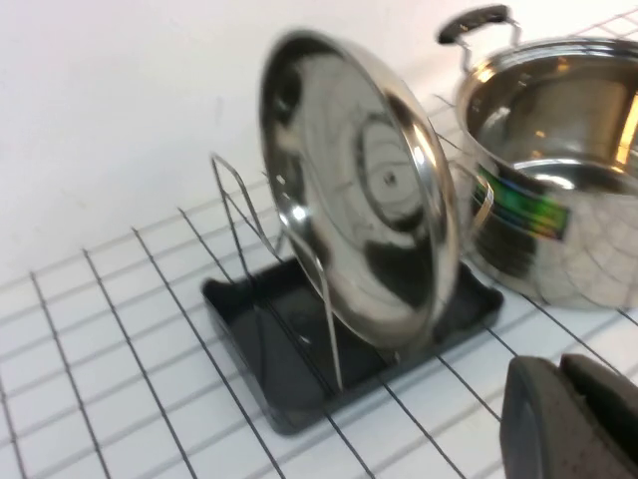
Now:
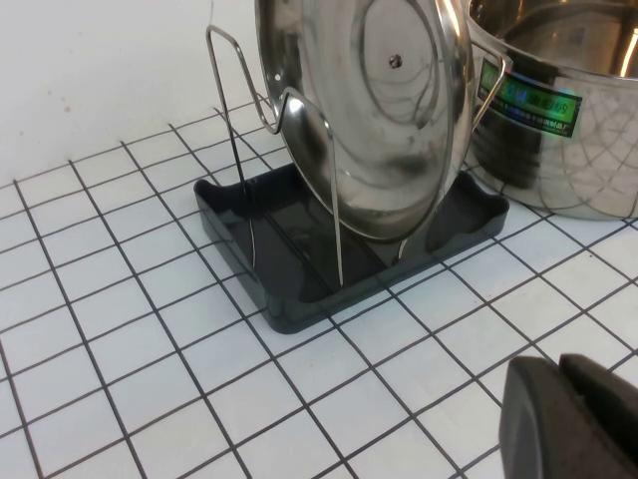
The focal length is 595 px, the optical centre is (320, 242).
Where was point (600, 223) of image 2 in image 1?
[595, 313]
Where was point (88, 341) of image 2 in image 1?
[100, 448]
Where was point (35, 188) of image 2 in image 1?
[51, 280]
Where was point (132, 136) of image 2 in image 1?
[143, 222]
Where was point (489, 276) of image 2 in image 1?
[486, 373]
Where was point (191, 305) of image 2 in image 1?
[198, 407]
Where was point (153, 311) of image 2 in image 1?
[161, 414]
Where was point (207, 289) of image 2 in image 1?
[213, 390]
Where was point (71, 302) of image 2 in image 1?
[84, 405]
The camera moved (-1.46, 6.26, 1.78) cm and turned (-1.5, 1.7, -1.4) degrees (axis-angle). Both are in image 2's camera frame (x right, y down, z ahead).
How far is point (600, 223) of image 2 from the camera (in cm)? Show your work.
Match in image 1: (595, 313)
Lens distortion: small
Without the rotation = (595, 313) rotated by (1.5, -1.7, 1.4) degrees = (572, 303)
Shift in y = 303 − 223 = 80 px
Pixels from centre = 303 − 242 = 61 px
Depth = (focal length × move down − pixels from centre × move ahead) / shift = (595 × 6.26 − 61 × 1.78) / 80 = (3724.7 − 108.58) / 80 = 3616.12 / 80 = 45.2 cm
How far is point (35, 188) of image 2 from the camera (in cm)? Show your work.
Match in image 1: (51, 280)
Lens distortion: small
Without the rotation = (51, 280) rotated by (1.5, -1.7, 1.4) degrees = (29, 258)
Shift in y = 258 − 188 = 70 px
Pixels from centre = 258 − 242 = 16 px
Depth = (focal length × move down − pixels from centre × move ahead) / shift = (595 × 6.26 − 16 × 1.78) / 70 = (3724.7 − 28.48) / 70 = 3696.22 / 70 = 52.8 cm
